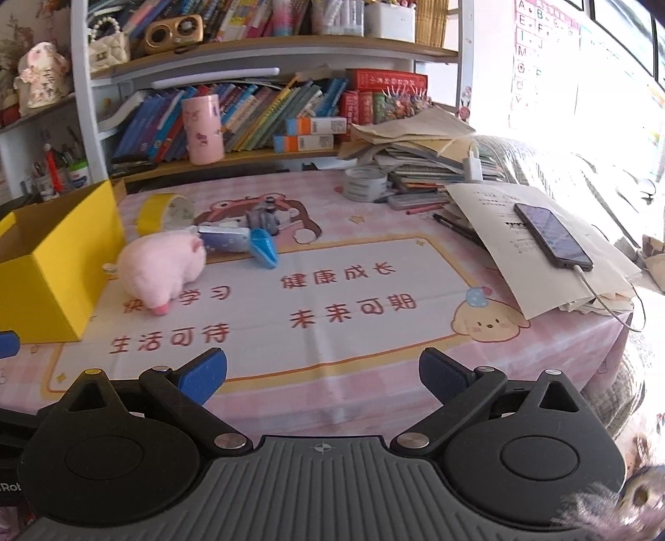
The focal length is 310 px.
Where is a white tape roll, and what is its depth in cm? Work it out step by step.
Position in the image: (365, 184)
Endpoints: (344, 181), (386, 186)
Span in the image = √((386 − 344)² + (186 − 181)²) = 42 px
Physical span ≈ 7.7 cm
Depth = focal length × physical span ÷ span in the image = 310 × 7.7 ÷ 42 = 56.8 cm
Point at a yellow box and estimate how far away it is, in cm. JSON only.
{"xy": [56, 245], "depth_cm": 23.5}
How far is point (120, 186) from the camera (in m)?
0.593
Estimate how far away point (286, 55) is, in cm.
66.2
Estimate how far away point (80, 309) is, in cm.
27.3
